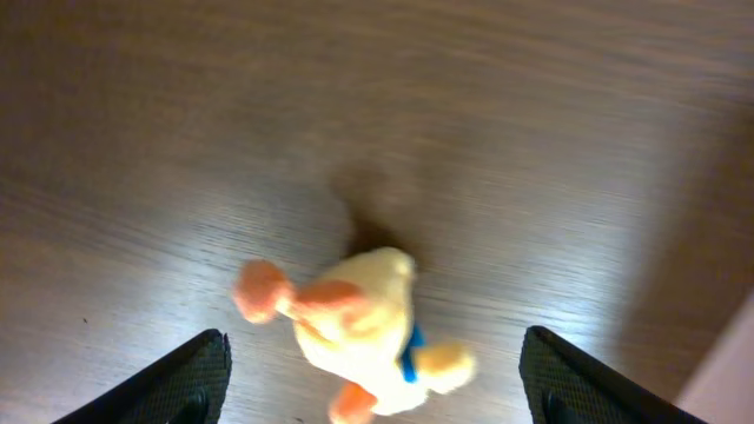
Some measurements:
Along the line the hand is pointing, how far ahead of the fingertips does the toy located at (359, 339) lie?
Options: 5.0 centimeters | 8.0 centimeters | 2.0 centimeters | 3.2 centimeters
8.0 centimeters
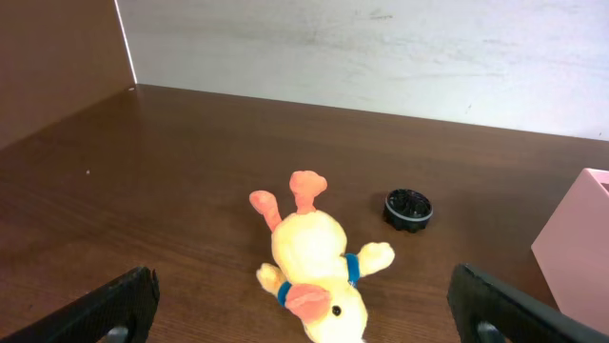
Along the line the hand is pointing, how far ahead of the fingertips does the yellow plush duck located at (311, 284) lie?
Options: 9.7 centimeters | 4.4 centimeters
9.7 centimeters
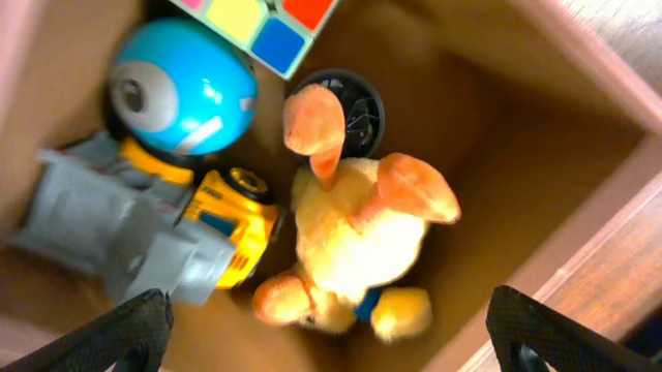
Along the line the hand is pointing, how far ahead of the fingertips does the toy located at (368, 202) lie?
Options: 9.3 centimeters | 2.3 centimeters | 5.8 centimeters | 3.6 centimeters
5.8 centimeters
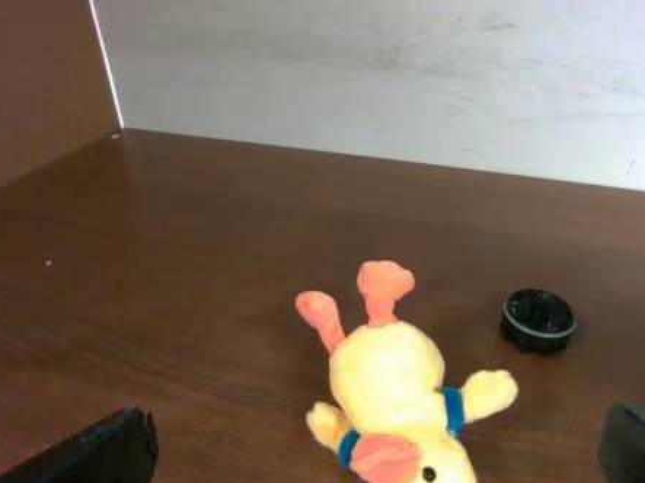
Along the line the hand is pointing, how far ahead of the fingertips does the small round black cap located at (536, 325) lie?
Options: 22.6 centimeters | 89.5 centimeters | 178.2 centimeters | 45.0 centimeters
22.6 centimeters
